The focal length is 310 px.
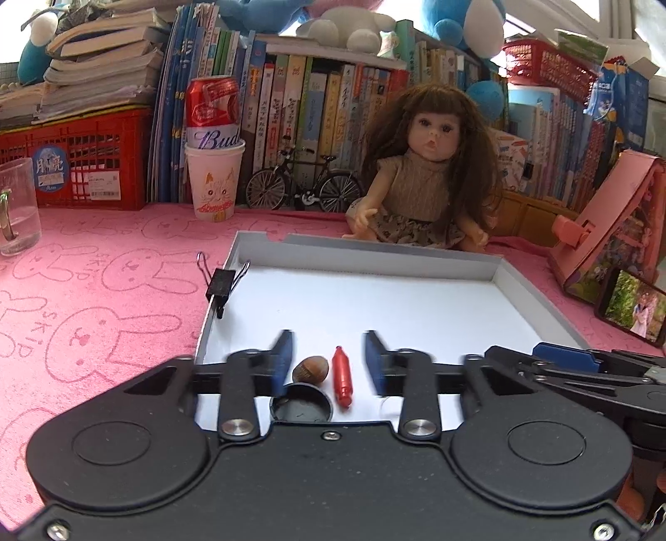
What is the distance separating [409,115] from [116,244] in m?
0.378

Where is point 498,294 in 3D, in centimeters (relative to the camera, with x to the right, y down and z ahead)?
(19.3, 3.7, 32.0)

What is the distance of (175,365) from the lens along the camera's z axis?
0.086 m

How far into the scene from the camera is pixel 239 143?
35.8cm

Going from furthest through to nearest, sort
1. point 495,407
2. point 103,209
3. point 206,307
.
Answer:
1. point 103,209
2. point 206,307
3. point 495,407

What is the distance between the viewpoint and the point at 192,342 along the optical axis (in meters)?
0.193

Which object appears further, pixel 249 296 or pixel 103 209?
pixel 103 209

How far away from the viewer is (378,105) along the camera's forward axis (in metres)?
0.416

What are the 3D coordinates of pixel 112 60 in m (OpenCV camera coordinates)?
(-0.294, -0.271, 0.271)

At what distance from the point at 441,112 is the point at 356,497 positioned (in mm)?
378

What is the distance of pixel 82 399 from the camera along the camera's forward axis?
0.126 m

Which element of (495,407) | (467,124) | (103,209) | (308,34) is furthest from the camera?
(308,34)

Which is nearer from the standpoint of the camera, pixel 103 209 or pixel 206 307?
pixel 206 307

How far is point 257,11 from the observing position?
0.342 metres

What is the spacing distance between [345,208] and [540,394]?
1.330 feet

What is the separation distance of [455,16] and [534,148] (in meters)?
0.274

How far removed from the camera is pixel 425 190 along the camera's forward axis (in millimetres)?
379

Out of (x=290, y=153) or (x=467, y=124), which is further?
(x=290, y=153)

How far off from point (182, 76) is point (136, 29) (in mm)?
107

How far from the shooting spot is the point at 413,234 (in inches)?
15.92

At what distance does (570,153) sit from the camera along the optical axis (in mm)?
481

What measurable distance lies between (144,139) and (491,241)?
569mm

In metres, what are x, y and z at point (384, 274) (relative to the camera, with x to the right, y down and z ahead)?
(0.056, 0.013, 0.318)
